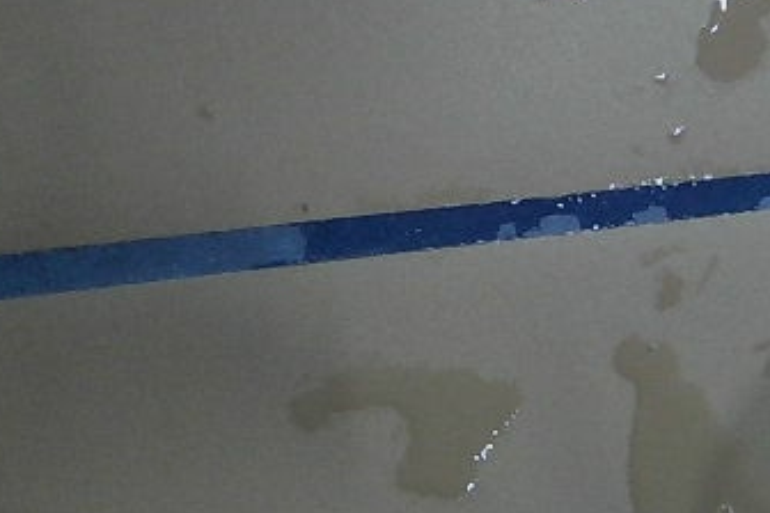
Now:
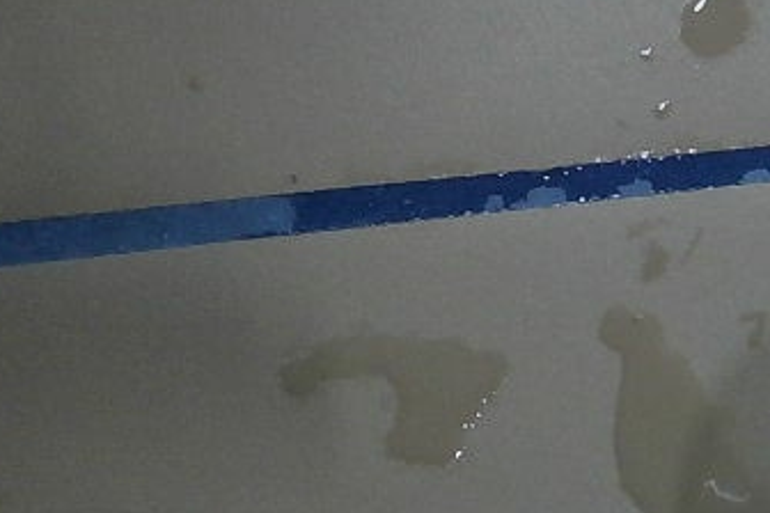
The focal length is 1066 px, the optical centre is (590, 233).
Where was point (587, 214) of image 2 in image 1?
[601, 241]
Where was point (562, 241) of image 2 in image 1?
[576, 269]
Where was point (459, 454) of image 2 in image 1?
[471, 487]
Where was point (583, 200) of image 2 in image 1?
[597, 227]
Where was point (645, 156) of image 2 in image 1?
[659, 183]
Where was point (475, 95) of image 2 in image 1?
[488, 120]
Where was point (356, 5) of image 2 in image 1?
[367, 30]
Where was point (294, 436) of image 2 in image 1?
[303, 469]
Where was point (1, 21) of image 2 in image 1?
[8, 48]
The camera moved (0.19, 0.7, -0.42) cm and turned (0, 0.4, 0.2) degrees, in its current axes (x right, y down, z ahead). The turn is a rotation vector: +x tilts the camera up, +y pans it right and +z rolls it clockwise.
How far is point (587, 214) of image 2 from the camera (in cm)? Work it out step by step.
Match in image 1: (601, 241)
Lens distortion: small
With the camera's turn undone = (601, 241) rotated by (0, -0.4, -0.2) degrees = (594, 241)
Disparity in y = 241 - 214 = 27 px
Pixels from centre = 241 - 233 = 8 px
Depth = (focal length * move down - pixels from centre * move ahead) / disparity = (1066 * 0.7 - 8 * (-0.42)) / 27 = (746.2 - (-3.36)) / 27 = 749.56 / 27 = 27.8 cm
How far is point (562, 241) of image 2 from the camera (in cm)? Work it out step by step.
Match in image 1: (576, 269)
Lens distortion: small
With the camera's turn undone = (576, 269) rotated by (0, -0.4, -0.2) degrees = (569, 269)
Disparity in y = 269 - 241 = 28 px
Pixels from centre = 269 - 233 = 36 px
Depth = (focal length * move down - pixels from centre * move ahead) / disparity = (1066 * 0.7 - 36 * (-0.42)) / 28 = (746.2 - (-15.12)) / 28 = 761.32 / 28 = 27.2 cm
